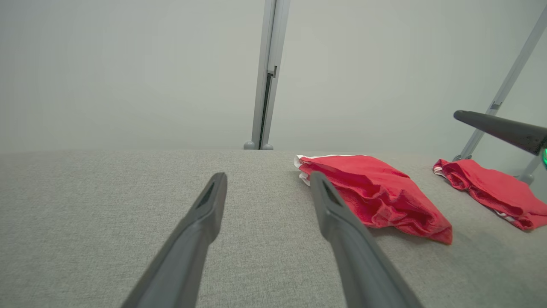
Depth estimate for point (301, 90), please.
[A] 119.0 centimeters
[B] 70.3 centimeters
B
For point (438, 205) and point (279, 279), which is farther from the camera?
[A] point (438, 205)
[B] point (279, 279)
A
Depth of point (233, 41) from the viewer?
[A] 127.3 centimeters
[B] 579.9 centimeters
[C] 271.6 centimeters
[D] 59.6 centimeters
D
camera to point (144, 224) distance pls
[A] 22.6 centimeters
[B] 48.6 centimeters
A
